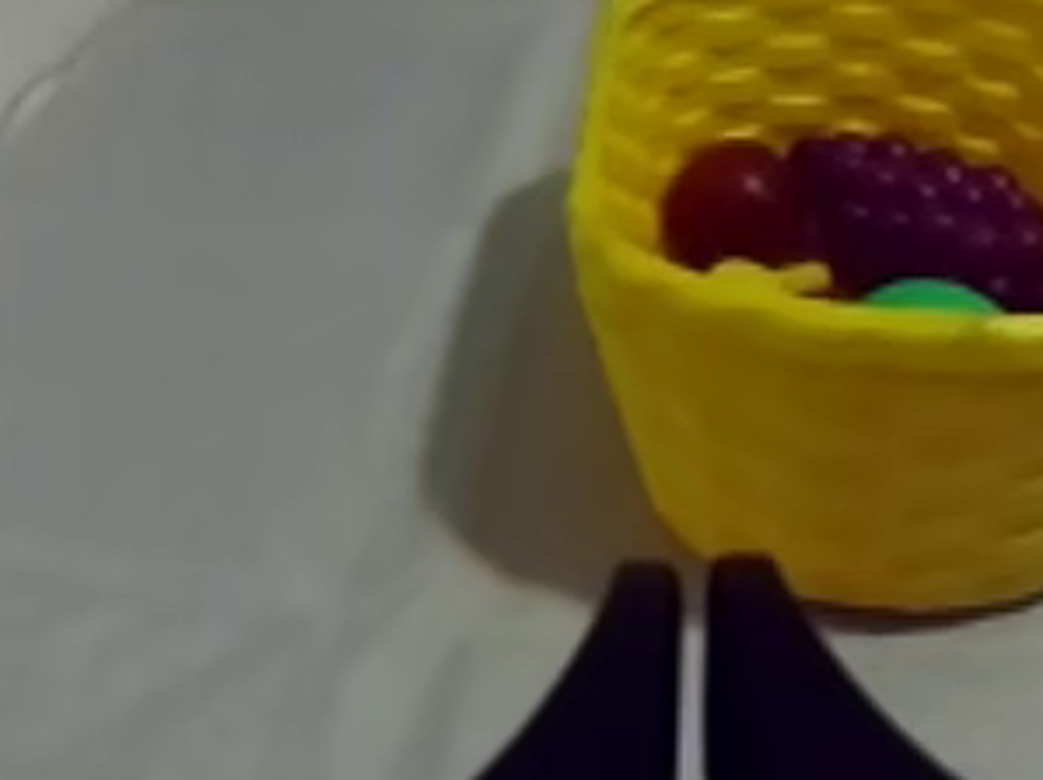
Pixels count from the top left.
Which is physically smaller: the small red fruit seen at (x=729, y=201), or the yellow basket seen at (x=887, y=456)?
the small red fruit
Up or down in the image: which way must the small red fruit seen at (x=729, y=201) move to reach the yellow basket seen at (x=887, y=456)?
down
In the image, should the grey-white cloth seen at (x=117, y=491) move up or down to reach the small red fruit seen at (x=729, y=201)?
up
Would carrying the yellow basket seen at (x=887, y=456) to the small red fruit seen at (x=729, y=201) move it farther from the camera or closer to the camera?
farther
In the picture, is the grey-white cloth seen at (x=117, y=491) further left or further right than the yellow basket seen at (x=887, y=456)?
left
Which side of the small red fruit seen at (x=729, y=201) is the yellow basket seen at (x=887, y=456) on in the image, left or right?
right
